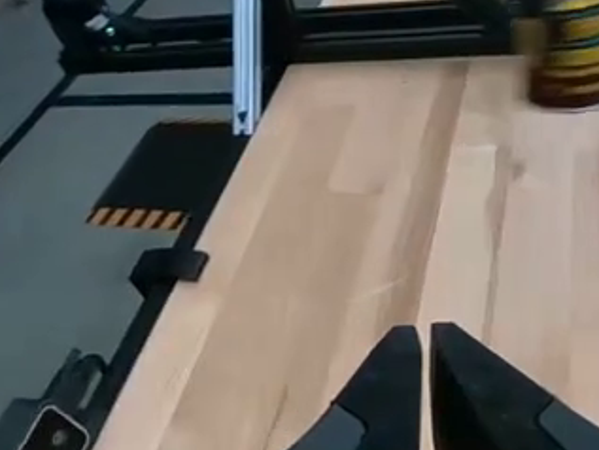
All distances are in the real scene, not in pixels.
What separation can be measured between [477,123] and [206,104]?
1.78m

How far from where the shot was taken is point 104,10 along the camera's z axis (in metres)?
0.71

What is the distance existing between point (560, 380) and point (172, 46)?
21.30 inches

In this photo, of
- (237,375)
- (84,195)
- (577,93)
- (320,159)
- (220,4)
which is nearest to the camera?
(577,93)

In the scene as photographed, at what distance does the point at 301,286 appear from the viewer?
42.7 cm

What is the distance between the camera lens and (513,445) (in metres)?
0.06

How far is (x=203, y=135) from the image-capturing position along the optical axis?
205.3 centimetres

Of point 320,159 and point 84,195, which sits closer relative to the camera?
point 320,159

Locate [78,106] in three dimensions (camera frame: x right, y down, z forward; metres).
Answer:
(-0.826, -0.444, 2.407)

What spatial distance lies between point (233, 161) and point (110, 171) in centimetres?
161.1

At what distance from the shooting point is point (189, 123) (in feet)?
6.95

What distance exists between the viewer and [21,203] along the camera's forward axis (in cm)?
206.3

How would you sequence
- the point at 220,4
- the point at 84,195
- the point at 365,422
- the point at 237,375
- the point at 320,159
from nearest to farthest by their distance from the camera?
the point at 365,422 → the point at 237,375 → the point at 320,159 → the point at 84,195 → the point at 220,4

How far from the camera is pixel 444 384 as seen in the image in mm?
83

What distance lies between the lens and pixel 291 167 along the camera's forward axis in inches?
20.38

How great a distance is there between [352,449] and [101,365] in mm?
390

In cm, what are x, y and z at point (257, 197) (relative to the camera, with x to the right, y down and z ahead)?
(-3.2, -2.2, 50.3)

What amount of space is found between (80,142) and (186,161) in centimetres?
47.9

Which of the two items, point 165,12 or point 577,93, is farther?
point 165,12

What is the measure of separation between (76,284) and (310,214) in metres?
1.41

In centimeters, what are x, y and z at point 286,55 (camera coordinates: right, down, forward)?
(-1.2, -17.0, 62.3)

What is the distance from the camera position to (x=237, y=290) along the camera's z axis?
1.448 feet

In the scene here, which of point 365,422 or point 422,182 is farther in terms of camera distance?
point 422,182
